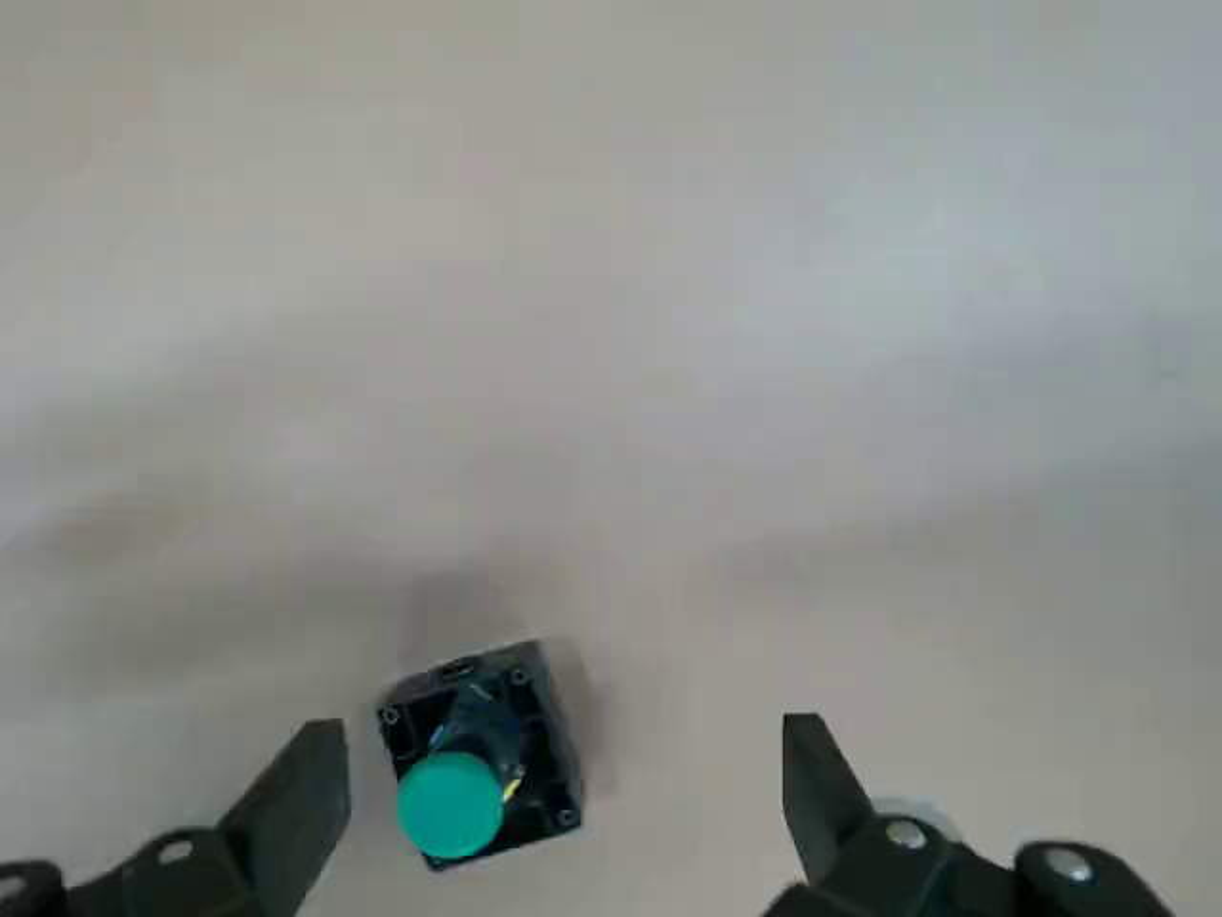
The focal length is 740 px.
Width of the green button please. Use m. 0.038 m
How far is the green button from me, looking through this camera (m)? 0.267 m
